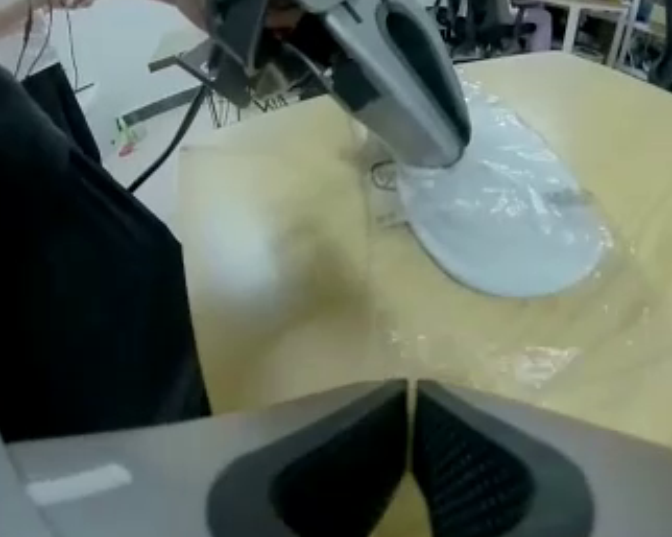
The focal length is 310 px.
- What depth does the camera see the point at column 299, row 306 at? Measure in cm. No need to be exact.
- 16cm
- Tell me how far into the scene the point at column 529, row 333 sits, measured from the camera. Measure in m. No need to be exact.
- 0.12m
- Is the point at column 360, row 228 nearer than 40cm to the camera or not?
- yes
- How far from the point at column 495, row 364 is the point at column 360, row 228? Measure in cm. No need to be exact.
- 10cm
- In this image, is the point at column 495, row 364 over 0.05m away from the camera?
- yes
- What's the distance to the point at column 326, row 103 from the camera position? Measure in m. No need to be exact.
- 0.31m
